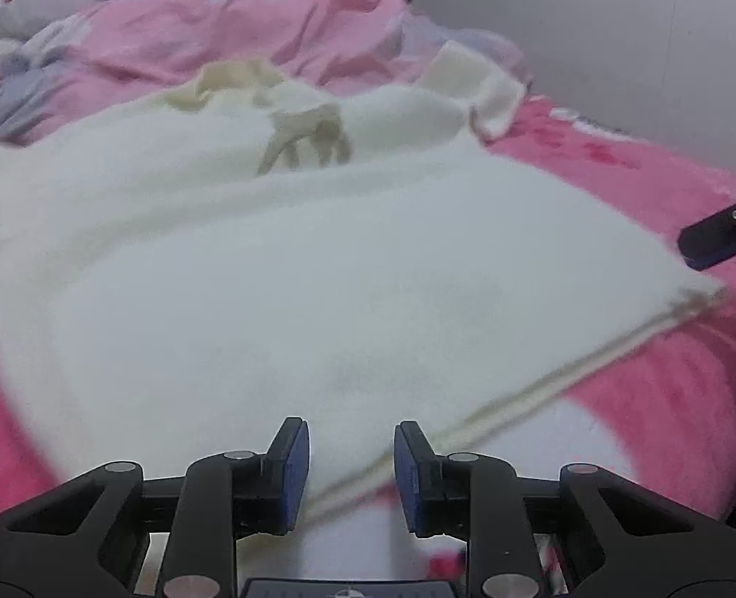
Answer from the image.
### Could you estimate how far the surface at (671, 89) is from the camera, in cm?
132.4 centimeters

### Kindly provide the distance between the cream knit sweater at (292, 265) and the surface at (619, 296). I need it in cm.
18.3 centimeters

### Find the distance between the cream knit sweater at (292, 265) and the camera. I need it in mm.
285 millimeters

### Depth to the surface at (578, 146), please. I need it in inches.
26.5 inches

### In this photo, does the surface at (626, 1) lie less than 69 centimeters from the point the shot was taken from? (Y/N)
N

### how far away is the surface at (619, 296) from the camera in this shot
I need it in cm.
28.4 centimeters

